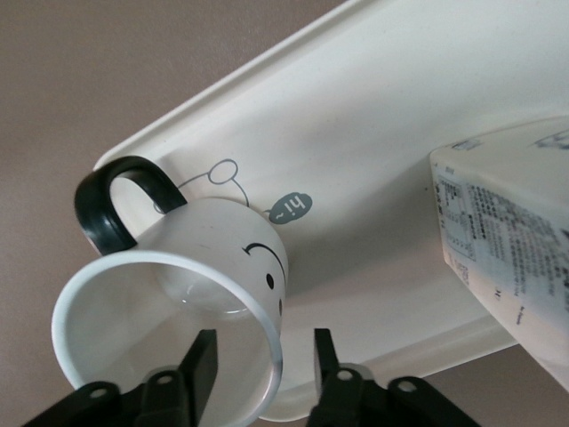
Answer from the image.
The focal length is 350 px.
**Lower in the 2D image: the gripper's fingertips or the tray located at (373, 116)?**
In the 2D image, the gripper's fingertips appear lower than the tray located at (373, 116).

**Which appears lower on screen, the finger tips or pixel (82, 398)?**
Pixel (82, 398) is lower in the image.

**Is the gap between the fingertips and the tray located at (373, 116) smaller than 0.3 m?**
yes

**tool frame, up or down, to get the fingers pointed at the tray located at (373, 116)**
Move up.

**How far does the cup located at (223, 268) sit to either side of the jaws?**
That's 14 mm to the left.

